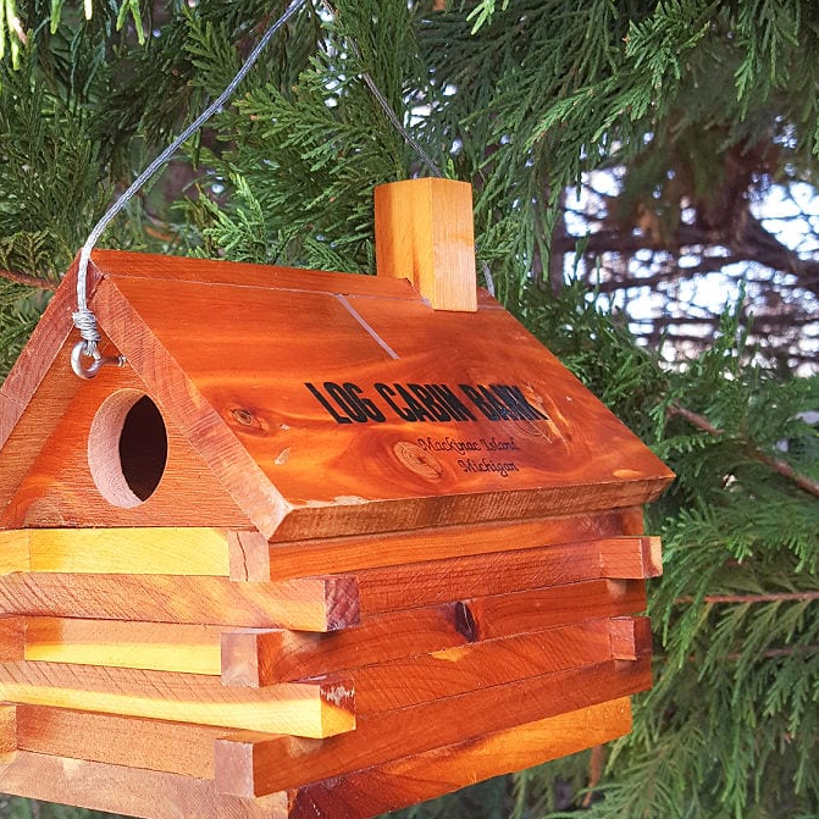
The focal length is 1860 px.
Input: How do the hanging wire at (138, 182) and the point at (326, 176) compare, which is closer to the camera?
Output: The hanging wire at (138, 182)
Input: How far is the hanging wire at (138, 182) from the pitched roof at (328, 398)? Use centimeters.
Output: 6.7 centimeters
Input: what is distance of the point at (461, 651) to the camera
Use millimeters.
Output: 448 millimeters
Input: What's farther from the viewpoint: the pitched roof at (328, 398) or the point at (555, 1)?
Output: The point at (555, 1)
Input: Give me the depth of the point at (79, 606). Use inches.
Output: 17.8 inches
